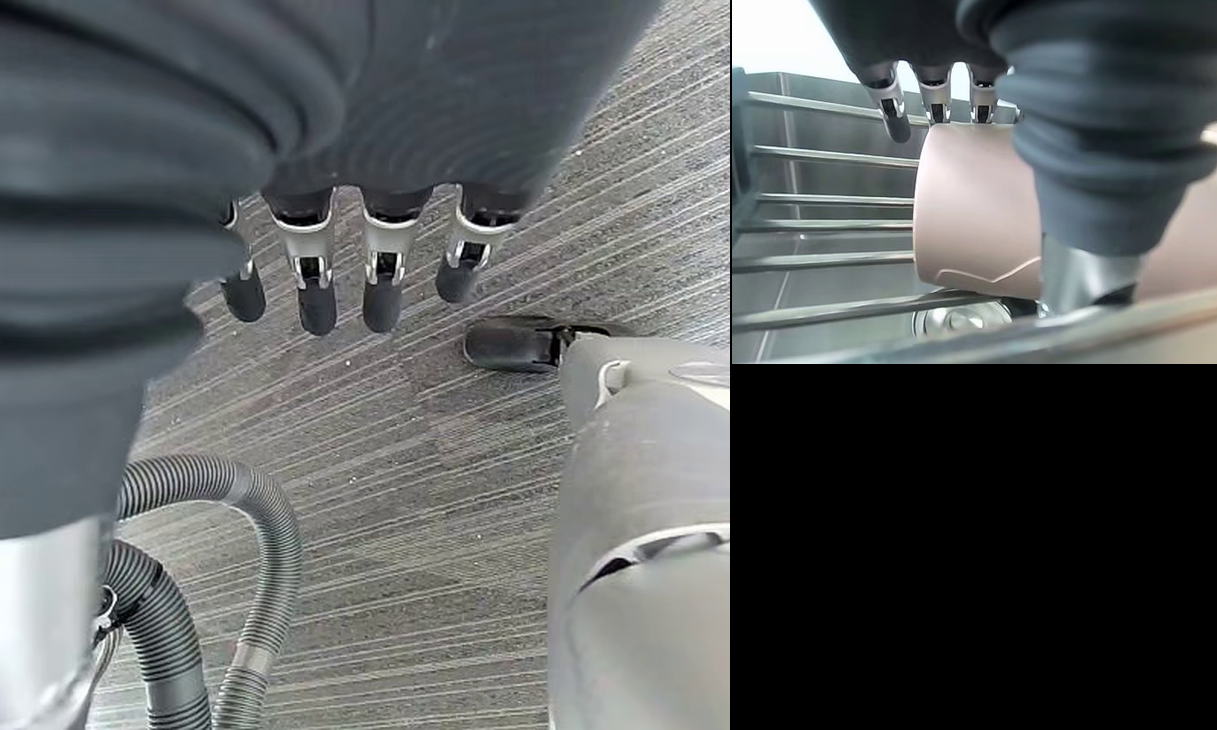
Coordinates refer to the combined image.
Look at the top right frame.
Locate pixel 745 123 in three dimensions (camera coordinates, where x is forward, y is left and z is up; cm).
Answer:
(14.3, 11.3, 2.8)

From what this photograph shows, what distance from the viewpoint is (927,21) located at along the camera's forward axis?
7.9 cm

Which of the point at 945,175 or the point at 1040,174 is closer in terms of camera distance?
the point at 1040,174

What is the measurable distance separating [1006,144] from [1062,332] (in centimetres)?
7.0

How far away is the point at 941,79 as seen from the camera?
133 mm

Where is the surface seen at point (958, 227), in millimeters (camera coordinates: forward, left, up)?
(96, 6, -16)

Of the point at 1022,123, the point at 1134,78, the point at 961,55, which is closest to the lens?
the point at 1134,78

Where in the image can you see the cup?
[976, 207]

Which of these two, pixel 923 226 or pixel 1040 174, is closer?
pixel 1040 174

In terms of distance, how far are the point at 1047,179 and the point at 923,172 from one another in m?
0.05

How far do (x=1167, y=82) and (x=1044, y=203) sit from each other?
0.113ft

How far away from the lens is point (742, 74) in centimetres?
14.5

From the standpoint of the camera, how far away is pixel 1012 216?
0.303 feet

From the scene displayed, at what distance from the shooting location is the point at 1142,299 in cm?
7.5

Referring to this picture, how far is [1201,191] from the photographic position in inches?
3.43

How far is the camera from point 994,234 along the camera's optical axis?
0.305 feet

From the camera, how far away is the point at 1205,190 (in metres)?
0.09
